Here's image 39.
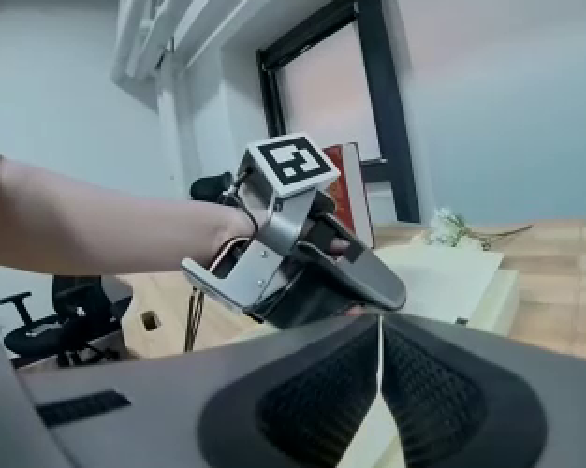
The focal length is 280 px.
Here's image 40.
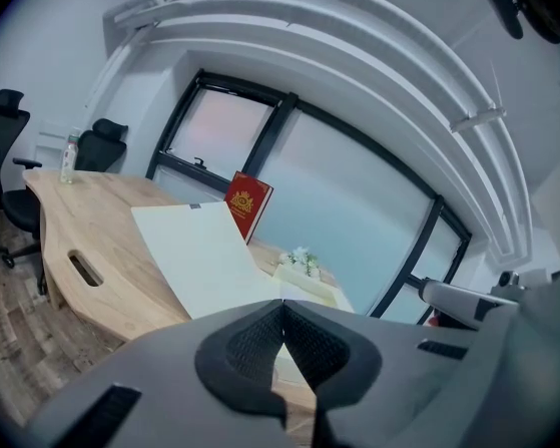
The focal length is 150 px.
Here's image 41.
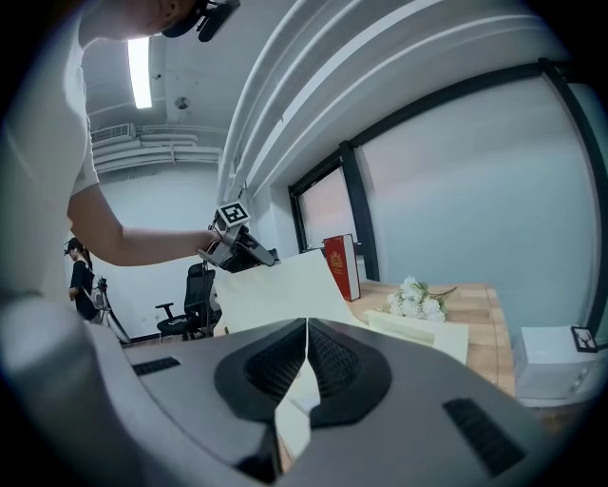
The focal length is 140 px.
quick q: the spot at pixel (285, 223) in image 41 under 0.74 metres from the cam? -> No
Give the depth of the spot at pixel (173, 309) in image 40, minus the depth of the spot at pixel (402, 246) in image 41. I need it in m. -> -0.70 metres
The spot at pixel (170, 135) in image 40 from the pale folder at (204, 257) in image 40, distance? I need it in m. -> 1.46 metres
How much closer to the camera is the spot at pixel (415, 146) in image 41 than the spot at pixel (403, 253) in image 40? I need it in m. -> 0.54 metres
